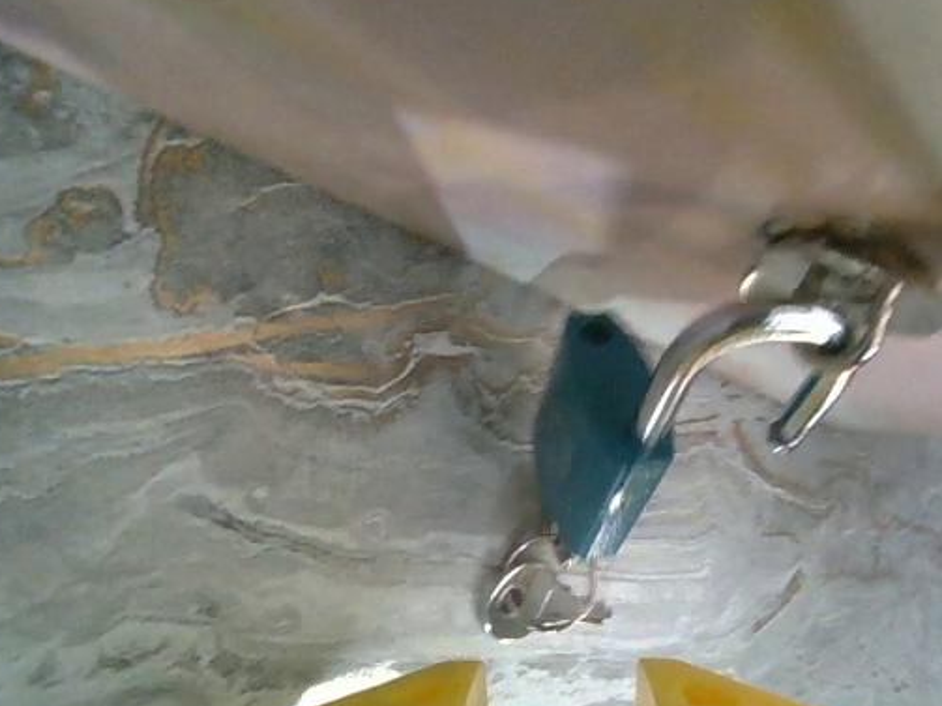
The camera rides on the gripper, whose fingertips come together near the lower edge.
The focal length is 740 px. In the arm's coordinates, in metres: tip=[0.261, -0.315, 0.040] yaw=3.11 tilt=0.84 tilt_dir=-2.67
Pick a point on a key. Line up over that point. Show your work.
Key: pixel (534, 590)
Where the gripper would land: (443, 646)
Offset right in the image ≈ 0.019 m
Offset up in the image ≈ 0.006 m
Image right, in the arm's axes = (cos(yaw), sin(yaw)) = (cos(3.11), sin(3.11)) = (-1.000, 0.032)
Image up, in the arm's axes = (-sin(yaw), cos(yaw)) = (-0.032, -1.000)
Move = offset right × image right + offset up × image up = 0.019 × (-1.000, 0.032) + 0.006 × (-0.032, -1.000) = (-0.019, -0.005) m
Goal = tip + move = (0.261, -0.315) + (-0.019, -0.005) = (0.242, -0.320) m
Distance to move = √((-0.019)² + (-0.005)²) = 0.01965 m
Already lined up (within 0.02 m)? 0.01965 < 0.02, so yes
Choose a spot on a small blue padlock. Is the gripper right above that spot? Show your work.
Small blue padlock: pixel (594, 450)
Where the gripper would land: (443, 646)
Offset right in the image ≈ 0.005 m
Offset up in the image ≈ 0.032 m
Image right, in the arm's axes = (cos(yaw), sin(yaw)) = (cos(3.11), sin(3.11)) = (-1.000, 0.032)
Image up, in the arm's axes = (-sin(yaw), cos(yaw)) = (-0.032, -1.000)
Move = offset right × image right + offset up × image up = 0.005 × (-1.000, 0.032) + 0.032 × (-0.032, -1.000) = (-0.006, -0.032) m
Goal = tip + move = (0.261, -0.315) + (-0.006, -0.032) = (0.255, -0.347) m
Distance to move = √((-0.006)² + (-0.032)²) = 0.033 m
Lined up (within 0.02 m)? 0.033 ≥ 0.02, so no
